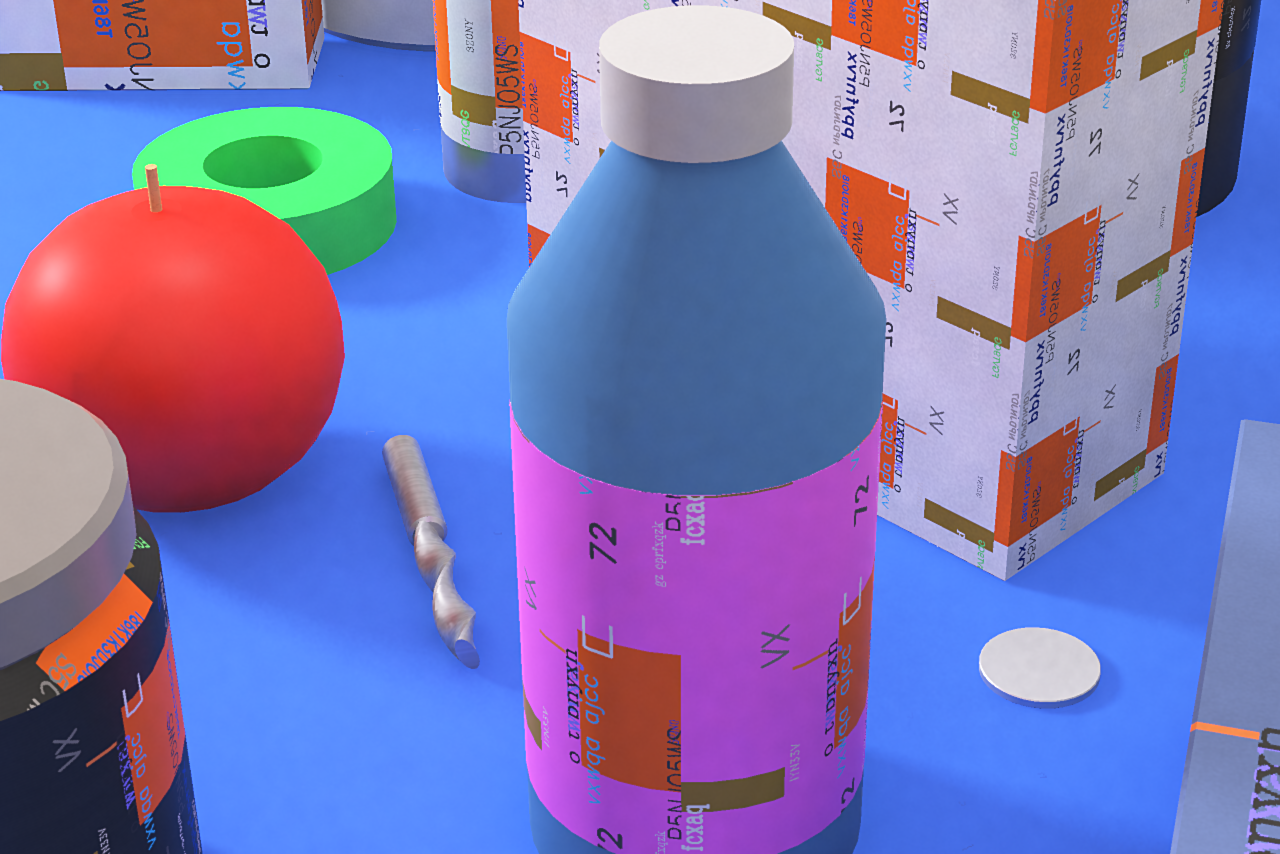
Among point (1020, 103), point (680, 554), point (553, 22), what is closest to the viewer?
point (680, 554)

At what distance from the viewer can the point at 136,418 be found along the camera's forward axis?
502 millimetres

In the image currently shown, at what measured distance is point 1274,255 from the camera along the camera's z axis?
2.093 ft

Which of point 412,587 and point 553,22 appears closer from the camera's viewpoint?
point 412,587

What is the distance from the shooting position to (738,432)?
1.226 ft

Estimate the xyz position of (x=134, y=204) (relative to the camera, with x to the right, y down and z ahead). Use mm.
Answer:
(-109, -48, 519)

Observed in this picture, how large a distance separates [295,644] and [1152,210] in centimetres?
19.9

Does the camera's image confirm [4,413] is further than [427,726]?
No

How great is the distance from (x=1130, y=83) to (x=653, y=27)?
136 millimetres

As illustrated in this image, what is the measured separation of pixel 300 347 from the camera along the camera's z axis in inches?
20.27

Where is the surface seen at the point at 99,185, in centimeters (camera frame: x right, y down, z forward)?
(-15.2, -6.8, 68.0)

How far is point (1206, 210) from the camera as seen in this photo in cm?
65.8

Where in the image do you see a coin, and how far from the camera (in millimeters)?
(1039, 668), 488 millimeters

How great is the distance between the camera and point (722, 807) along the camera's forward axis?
41.4cm

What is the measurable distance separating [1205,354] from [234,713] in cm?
25.9

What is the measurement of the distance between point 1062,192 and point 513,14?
0.696 ft

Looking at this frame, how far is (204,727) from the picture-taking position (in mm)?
478

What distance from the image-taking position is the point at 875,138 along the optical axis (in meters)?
0.492
